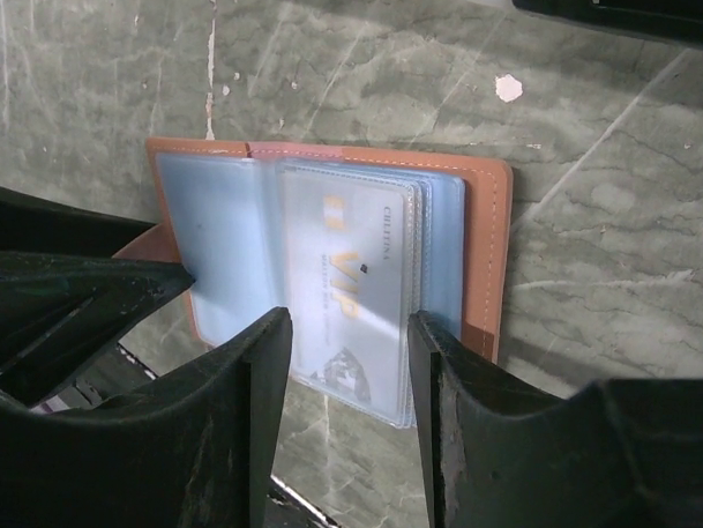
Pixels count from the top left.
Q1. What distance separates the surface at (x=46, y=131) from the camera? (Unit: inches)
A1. Somewhere near 10.9 in.

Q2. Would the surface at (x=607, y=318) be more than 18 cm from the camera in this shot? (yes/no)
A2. no

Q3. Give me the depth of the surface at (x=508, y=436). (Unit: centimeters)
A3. Depth: 4.8 cm.

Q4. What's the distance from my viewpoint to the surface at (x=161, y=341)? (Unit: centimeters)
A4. Roughly 28.2 cm.

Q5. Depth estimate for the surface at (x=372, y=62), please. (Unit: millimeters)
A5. The surface at (x=372, y=62) sits about 141 mm away.

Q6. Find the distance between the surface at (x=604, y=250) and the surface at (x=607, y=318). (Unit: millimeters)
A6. About 20 mm apart.

